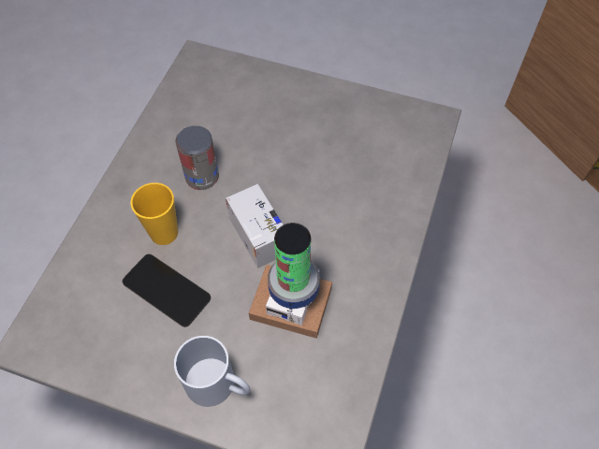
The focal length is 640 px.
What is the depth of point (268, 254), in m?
1.136
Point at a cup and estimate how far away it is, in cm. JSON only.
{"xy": [153, 206], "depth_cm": 116.4}
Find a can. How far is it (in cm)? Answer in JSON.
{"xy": [293, 256], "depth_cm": 91.6}
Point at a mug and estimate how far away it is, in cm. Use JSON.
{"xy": [205, 369], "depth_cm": 105.8}
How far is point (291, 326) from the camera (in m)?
1.078
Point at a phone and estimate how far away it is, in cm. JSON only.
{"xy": [167, 290], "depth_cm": 112.8}
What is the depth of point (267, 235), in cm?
111.0
